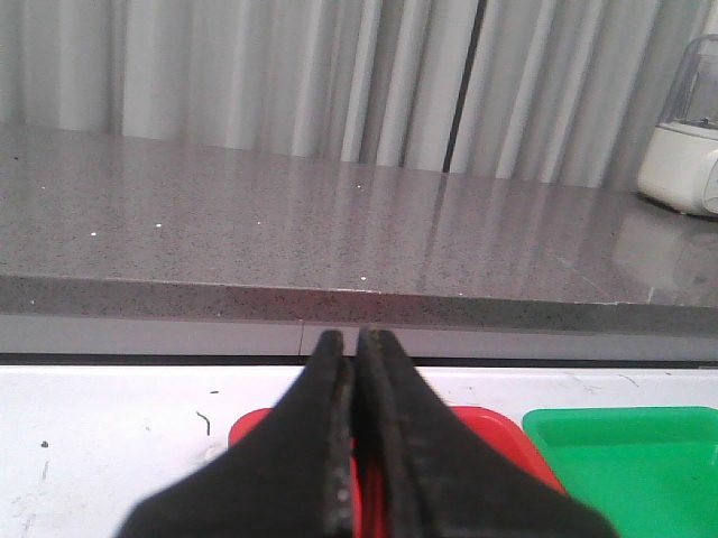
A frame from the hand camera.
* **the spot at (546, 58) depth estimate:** 126.7 centimetres
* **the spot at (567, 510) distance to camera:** 6.1 centimetres
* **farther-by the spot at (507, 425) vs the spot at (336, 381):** 41.3 centimetres
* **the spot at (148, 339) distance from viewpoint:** 57.1 centimetres
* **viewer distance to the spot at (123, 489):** 42.1 centimetres
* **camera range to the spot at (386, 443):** 8.0 centimetres
